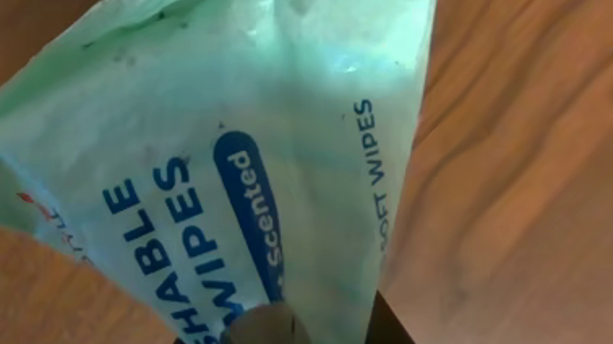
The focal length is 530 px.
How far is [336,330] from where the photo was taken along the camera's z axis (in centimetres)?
6.8

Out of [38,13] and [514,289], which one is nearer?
[38,13]

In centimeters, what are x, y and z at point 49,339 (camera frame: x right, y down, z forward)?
(-9.4, 6.2, 19.3)

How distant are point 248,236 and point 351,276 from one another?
0.014 meters

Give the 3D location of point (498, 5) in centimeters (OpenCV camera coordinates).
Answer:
(8.0, -7.0, 21.9)

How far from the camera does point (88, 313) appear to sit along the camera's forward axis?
7.67 inches

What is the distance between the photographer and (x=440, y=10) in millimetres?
216

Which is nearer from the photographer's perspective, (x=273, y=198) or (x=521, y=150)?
(x=273, y=198)

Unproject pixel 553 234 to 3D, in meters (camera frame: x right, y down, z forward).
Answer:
(0.101, 0.025, 0.223)

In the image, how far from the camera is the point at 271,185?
6.5cm

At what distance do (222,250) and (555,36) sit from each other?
8.19 inches

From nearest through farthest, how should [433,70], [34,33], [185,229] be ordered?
1. [185,229]
2. [34,33]
3. [433,70]

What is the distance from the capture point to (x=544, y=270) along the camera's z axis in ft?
0.729

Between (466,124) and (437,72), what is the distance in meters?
0.024

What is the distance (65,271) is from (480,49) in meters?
0.185

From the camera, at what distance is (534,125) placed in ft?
0.727

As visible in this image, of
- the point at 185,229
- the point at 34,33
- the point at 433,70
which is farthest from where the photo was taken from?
the point at 433,70

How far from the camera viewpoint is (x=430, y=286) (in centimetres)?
21.5

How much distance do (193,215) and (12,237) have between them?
0.161 meters

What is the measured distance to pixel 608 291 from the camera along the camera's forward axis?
0.743 feet

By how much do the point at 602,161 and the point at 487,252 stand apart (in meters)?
0.063

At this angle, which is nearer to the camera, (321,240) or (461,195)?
(321,240)

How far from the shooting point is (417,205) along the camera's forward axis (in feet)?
0.703
